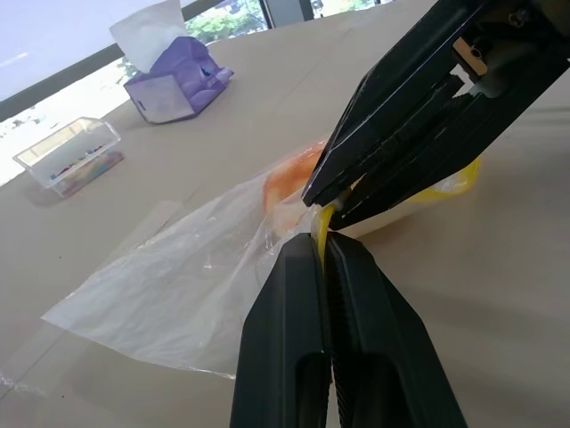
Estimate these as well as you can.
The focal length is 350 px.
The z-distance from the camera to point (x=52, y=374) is 0.191 m.
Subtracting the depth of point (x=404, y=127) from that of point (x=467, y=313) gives 0.050 m.
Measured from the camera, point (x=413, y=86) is 0.089 m away.
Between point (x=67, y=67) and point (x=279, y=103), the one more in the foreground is point (x=279, y=103).
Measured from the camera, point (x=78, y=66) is 0.682 m away.
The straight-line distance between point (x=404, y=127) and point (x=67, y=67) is 0.775 m.
